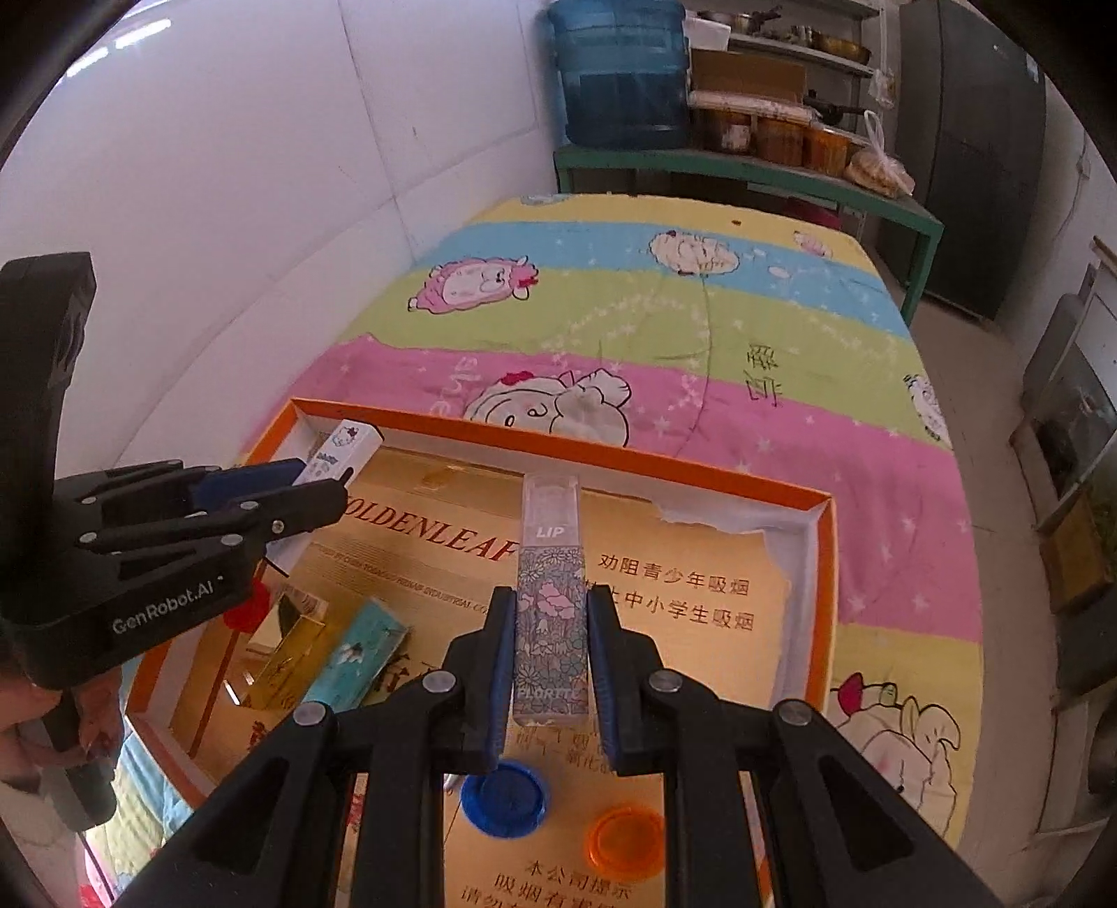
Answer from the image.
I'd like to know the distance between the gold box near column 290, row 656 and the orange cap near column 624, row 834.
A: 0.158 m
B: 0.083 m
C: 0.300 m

A

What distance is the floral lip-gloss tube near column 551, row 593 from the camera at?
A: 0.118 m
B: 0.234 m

A

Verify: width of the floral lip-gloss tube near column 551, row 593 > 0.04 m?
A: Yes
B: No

B

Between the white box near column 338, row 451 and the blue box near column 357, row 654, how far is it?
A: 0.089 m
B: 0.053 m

A

